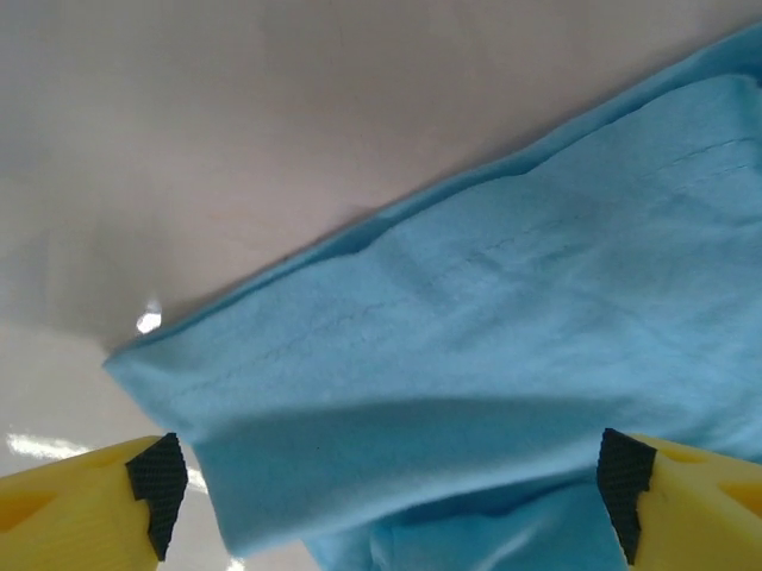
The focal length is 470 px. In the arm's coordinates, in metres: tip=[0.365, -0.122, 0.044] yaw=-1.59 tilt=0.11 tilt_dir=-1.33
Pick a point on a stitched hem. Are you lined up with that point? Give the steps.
Stitched hem: pixel (393, 303)
Spot straight below the gripper: (377, 382)
Offset right in the picture ~ 0.005 m
Offset up in the picture ~ 0.022 m
Picture right, in the arm's axes = (cos(yaw), sin(yaw)) = (cos(-1.59), sin(-1.59)) = (-0.019, -1.000)
Picture up, in the arm's axes = (-sin(yaw), cos(yaw)) = (1.000, -0.019)
Move = offset right * picture right + offset up * picture up = 0.005 * (-0.019, -1.000) + 0.022 * (1.000, -0.019) = (0.022, -0.005) m
Goal = tip + move = (0.365, -0.122) + (0.022, -0.005) = (0.387, -0.127) m
Length of the move = sqrt(0.022**2 + (-0.005)**2) = 0.023 m
Lined up (within 0.02 m)? 0.023 >= 0.02, so no
